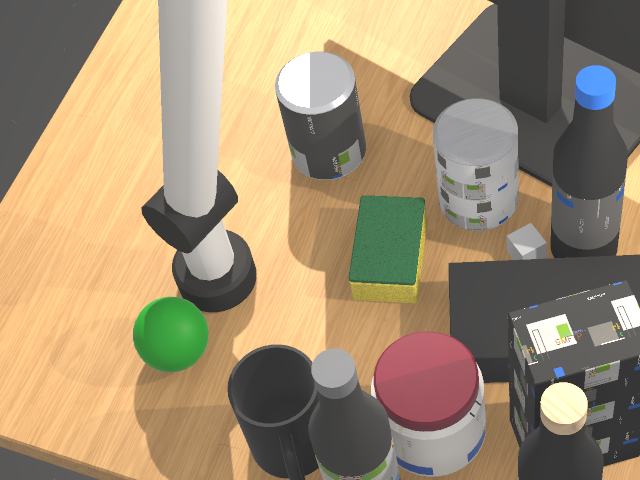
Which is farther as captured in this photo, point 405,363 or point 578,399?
point 405,363

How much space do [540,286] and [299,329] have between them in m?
0.22

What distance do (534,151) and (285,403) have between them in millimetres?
342

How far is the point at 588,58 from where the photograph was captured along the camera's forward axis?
50.13 inches

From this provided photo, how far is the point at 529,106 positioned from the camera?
1.23 metres

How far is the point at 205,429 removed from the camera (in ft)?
3.66

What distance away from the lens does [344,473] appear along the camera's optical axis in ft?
3.10

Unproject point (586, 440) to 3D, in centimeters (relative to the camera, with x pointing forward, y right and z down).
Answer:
(87.7, 18.2, 13.7)

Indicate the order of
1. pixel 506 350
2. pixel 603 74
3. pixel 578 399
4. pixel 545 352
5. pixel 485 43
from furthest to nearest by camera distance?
pixel 485 43 > pixel 506 350 > pixel 603 74 > pixel 545 352 > pixel 578 399

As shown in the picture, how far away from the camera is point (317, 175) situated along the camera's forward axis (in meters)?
1.24

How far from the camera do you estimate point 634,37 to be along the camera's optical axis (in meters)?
1.10

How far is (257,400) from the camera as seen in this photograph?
3.569ft

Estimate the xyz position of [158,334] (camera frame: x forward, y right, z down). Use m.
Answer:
(1.101, -0.138, 0.081)

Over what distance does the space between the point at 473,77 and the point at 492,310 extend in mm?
292

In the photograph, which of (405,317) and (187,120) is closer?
(187,120)

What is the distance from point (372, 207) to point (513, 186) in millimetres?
129

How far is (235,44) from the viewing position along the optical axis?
4.460 ft
